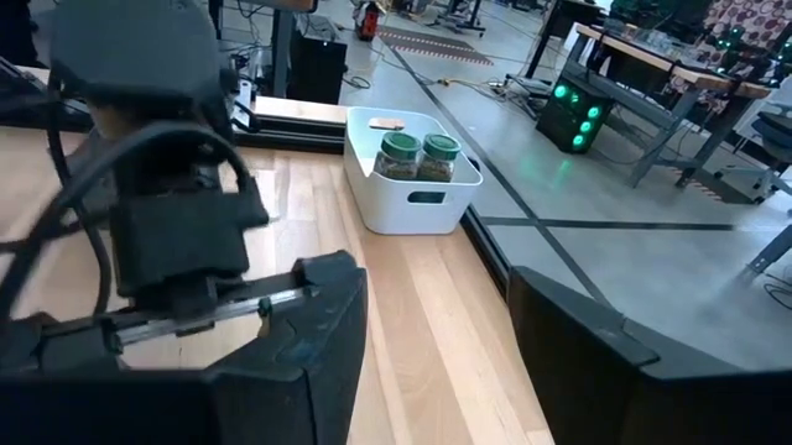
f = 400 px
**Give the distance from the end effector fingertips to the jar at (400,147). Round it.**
34 centimetres

